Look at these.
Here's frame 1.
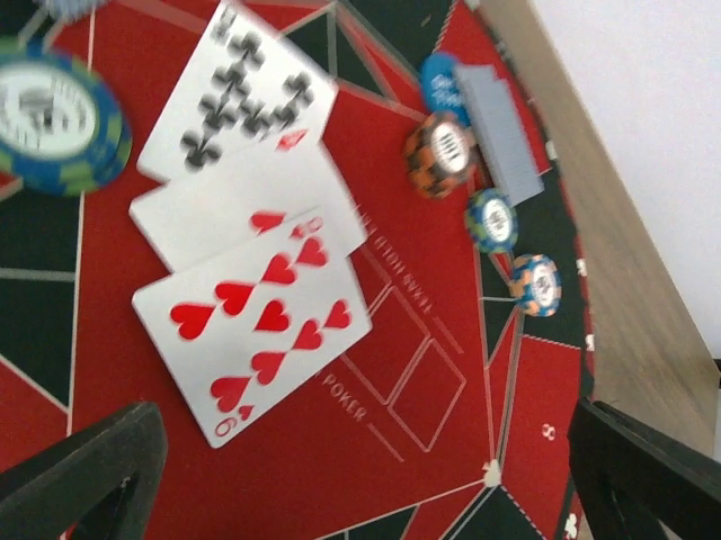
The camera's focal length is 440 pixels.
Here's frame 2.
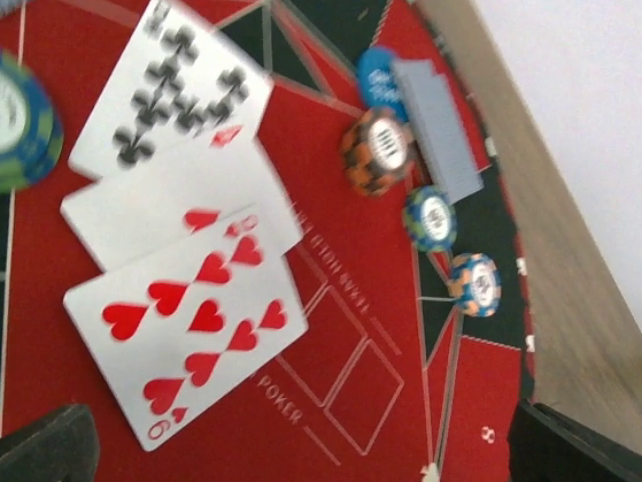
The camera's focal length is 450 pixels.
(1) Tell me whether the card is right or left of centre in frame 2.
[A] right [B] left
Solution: B
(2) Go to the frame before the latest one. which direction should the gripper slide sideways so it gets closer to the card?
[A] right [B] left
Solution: B
